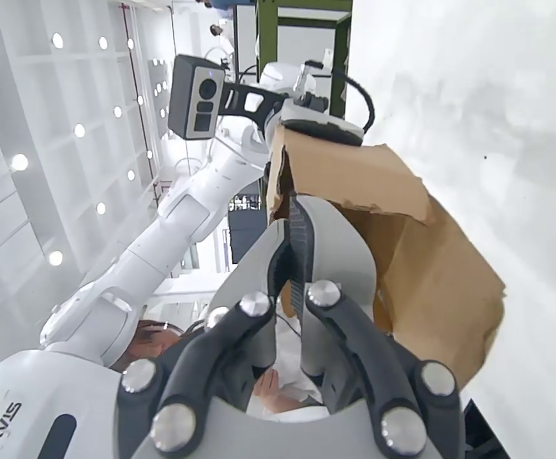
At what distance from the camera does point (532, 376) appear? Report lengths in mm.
232 mm
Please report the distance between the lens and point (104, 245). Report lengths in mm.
5742 mm
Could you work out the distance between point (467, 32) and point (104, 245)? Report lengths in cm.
642.9 cm
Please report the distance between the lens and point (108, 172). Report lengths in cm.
576.9 cm
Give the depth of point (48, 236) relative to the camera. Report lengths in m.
4.734 m
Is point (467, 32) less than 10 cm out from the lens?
No
